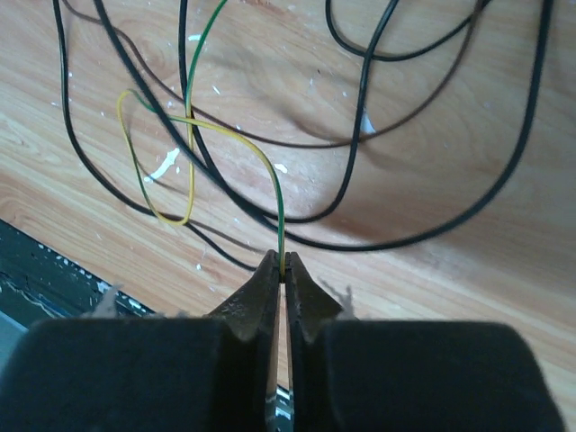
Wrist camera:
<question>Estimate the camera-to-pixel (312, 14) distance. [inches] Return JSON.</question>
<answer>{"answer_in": 5.2}</answer>
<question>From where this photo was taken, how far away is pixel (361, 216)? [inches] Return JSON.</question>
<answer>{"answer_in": 6.1}</answer>
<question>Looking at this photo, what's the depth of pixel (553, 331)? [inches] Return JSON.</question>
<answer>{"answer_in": 5.6}</answer>
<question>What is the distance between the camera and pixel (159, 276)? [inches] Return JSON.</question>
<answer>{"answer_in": 9.0}</answer>
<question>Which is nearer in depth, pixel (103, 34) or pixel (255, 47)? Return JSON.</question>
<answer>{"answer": "pixel (255, 47)"}</answer>
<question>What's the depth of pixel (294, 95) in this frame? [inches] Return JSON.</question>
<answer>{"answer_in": 5.8}</answer>
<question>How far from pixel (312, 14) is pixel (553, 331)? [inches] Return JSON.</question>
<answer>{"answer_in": 6.3}</answer>
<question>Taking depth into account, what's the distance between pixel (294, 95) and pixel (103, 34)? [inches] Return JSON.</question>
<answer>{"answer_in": 4.2}</answer>
